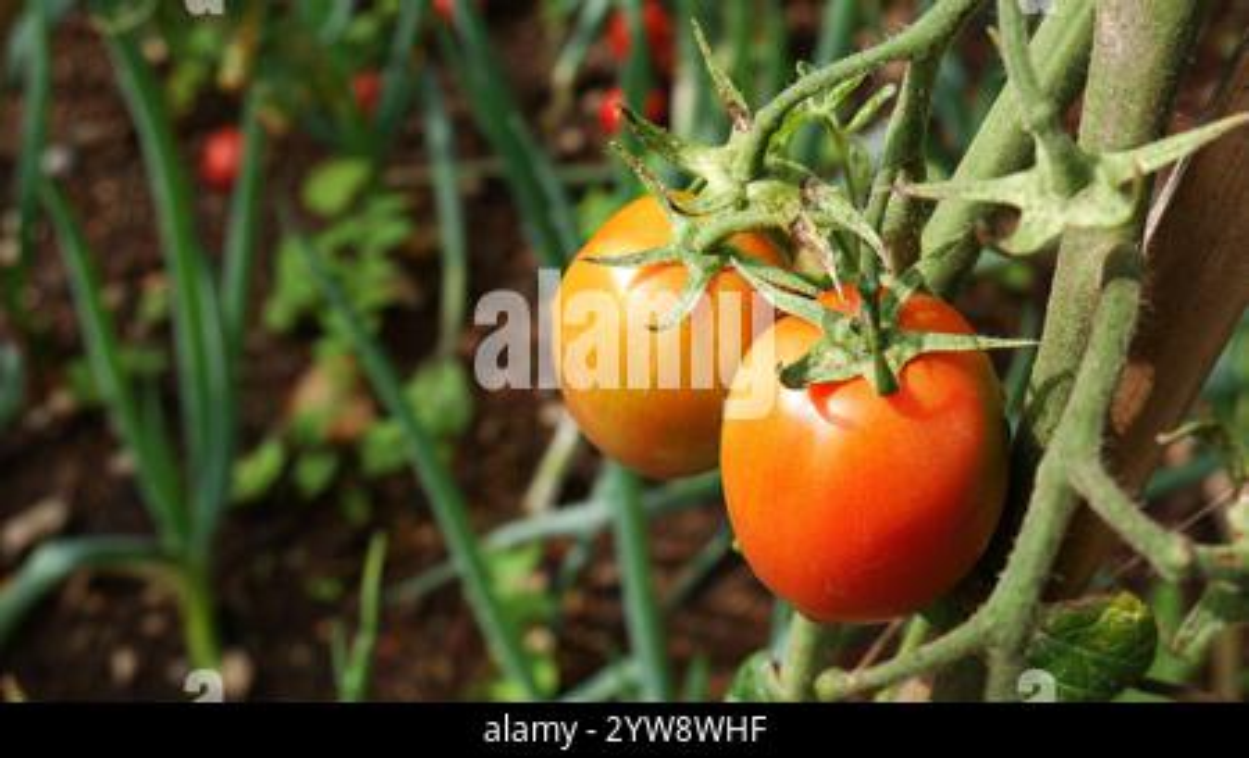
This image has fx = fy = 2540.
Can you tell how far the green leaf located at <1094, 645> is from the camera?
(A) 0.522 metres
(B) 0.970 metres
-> (A)
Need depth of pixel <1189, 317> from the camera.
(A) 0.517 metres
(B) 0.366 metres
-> (A)
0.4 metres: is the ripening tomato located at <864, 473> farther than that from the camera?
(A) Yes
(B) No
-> (A)
